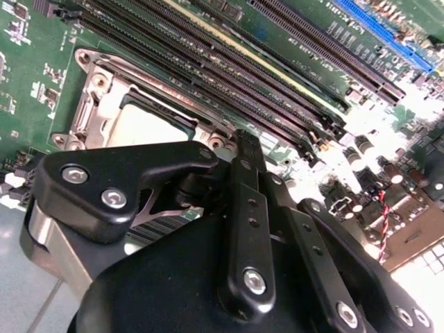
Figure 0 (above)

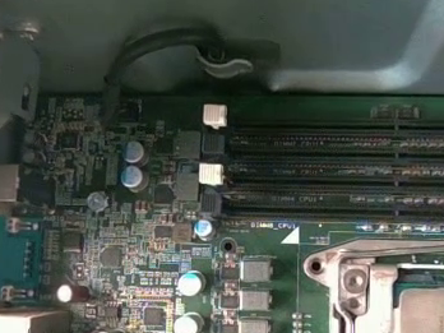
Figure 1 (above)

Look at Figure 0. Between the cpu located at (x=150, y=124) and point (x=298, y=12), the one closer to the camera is point (x=298, y=12).
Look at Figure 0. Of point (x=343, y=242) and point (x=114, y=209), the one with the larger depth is point (x=343, y=242).
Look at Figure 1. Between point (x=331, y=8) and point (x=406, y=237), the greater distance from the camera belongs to point (x=406, y=237).
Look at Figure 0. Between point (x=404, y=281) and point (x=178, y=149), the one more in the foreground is point (x=178, y=149).
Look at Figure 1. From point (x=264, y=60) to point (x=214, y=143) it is 3 cm.
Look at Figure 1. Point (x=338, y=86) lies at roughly 19 cm from the camera.
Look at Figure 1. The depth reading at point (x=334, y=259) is 17 cm.
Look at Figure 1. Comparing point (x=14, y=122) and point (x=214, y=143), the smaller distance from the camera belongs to point (x=214, y=143).
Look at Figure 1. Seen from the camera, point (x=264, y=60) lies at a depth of 18 cm.
